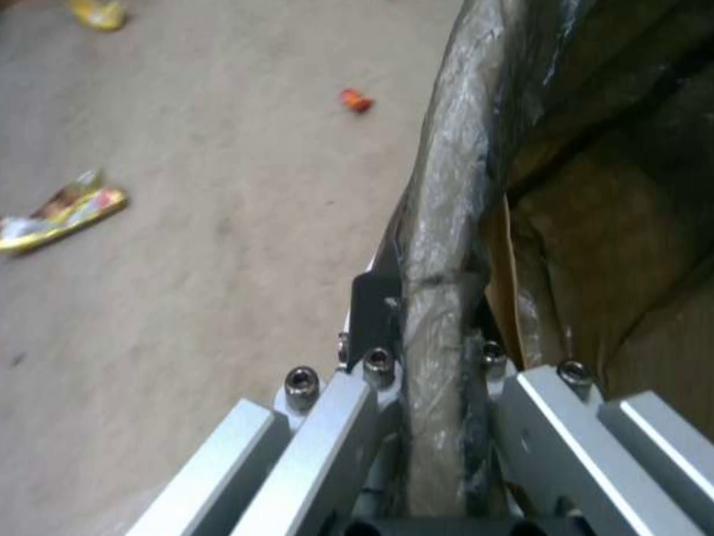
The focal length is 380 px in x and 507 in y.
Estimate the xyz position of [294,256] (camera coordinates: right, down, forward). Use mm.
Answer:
(-96, -14, 574)

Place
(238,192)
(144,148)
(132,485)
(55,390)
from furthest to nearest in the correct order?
1. (144,148)
2. (238,192)
3. (55,390)
4. (132,485)

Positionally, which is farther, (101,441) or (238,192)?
(238,192)

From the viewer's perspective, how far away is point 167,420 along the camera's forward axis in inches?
18.65

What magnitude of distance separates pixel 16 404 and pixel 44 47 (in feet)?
2.75

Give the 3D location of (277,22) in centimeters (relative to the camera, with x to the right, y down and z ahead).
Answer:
(-19.6, -45.4, 92.2)

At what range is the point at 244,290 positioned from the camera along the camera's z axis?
0.55 m

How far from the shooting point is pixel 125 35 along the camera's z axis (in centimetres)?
97.6

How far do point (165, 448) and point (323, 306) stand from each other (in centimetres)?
23.7

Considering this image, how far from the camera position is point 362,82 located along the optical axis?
0.77m

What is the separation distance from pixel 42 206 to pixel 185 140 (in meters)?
0.27

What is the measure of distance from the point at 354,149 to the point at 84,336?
0.48 metres

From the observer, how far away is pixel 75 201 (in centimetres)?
66.1

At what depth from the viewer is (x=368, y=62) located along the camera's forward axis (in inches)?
31.43

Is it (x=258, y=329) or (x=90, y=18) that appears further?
(x=90, y=18)

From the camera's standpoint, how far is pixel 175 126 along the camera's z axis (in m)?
0.77

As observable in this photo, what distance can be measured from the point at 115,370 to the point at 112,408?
1.68 inches

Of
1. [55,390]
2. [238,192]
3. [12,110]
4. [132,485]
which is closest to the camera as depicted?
[132,485]

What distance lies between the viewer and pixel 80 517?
16.93 inches

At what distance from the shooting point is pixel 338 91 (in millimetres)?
760

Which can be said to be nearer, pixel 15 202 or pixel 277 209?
pixel 277 209

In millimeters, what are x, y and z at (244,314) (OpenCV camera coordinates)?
(-161, 50, 535)

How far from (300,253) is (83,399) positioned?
328 millimetres
